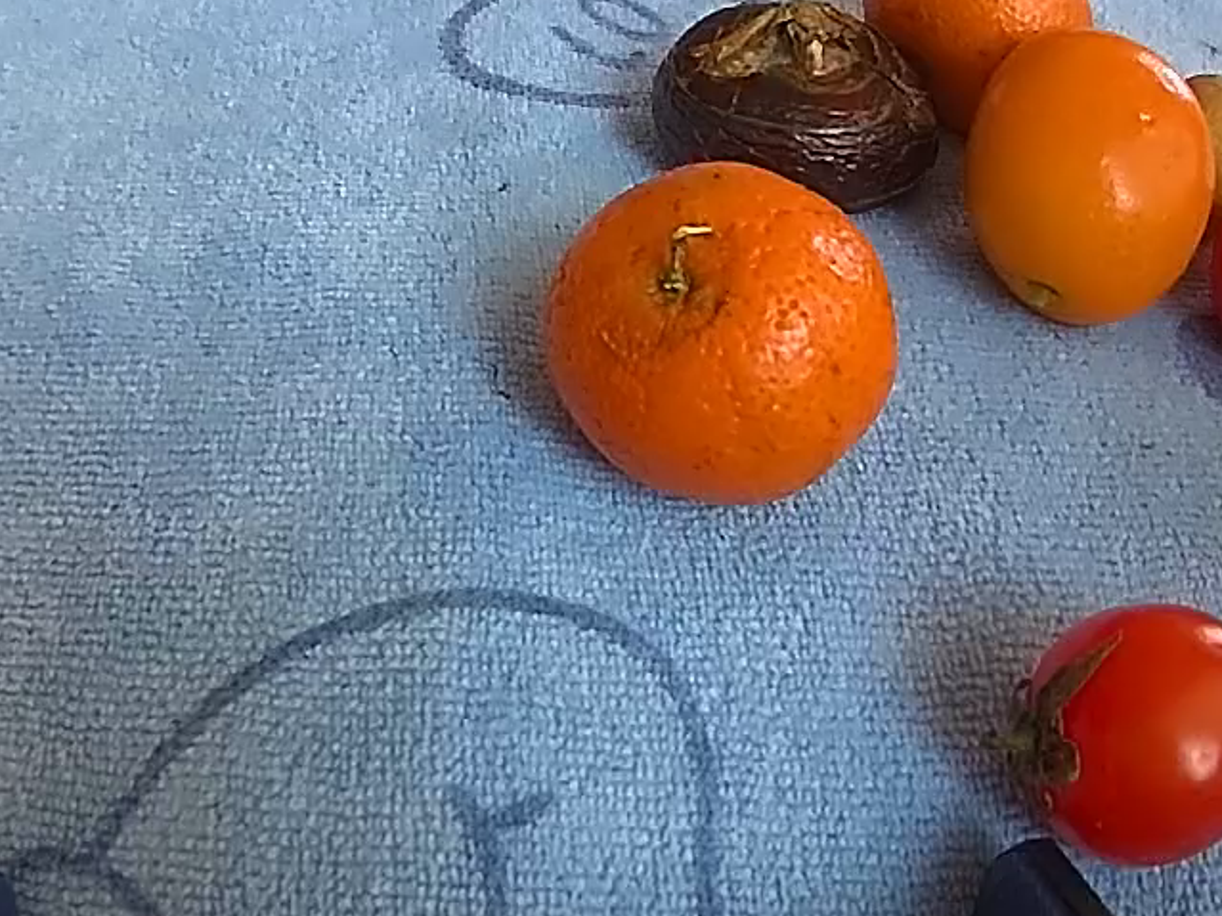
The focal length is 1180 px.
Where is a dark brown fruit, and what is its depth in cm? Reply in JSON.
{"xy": [796, 90], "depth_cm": 14.9}
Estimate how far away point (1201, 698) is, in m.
0.09
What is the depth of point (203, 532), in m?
0.13
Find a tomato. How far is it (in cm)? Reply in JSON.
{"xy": [1148, 746], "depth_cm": 9.4}
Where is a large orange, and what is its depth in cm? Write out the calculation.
Location: (721, 322)
Endpoints: (599, 211), (842, 454)
Span in the image = √((842 - 599)² + (454 - 211)²) = 344 px
Physical span ≈ 3.6 cm
Distance = focal length · physical span / span in the image = 1180 · 3.6 / 344 = 12.3 cm
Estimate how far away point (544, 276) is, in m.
0.15
